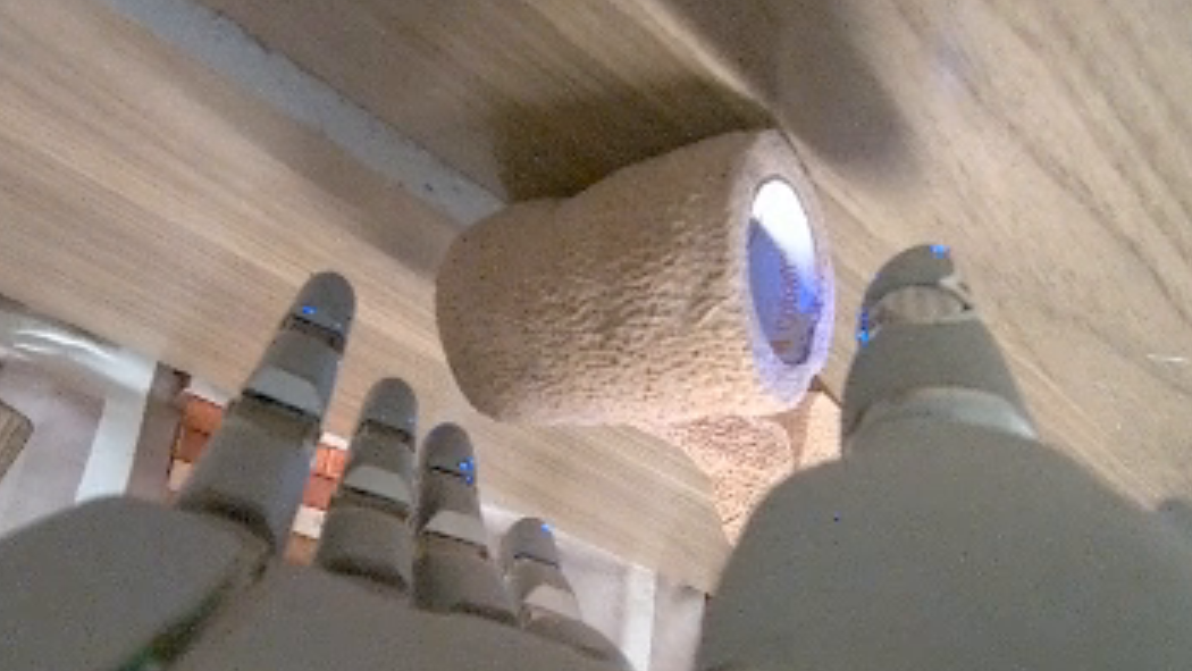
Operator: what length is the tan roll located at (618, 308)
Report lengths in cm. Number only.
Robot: 8
